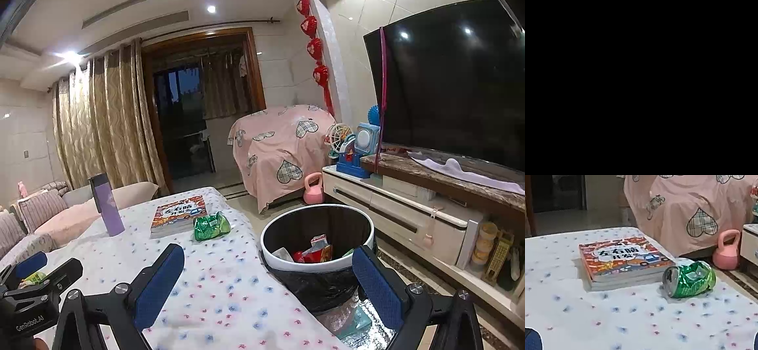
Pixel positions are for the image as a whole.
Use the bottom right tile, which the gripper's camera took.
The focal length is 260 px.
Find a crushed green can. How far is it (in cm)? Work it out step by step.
Pixel: (689, 278)
Edge pixels: (662, 286), (714, 274)
Span in the image = √((714 - 662)² + (286 - 274)²) = 53 px
Real span ≈ 9.2 cm
Distance from the camera = focal length · real span / span in the image = 260 · 9.2 / 53 = 45.1 cm
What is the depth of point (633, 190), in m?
2.074
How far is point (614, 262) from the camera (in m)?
0.488
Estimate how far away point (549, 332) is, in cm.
33.3
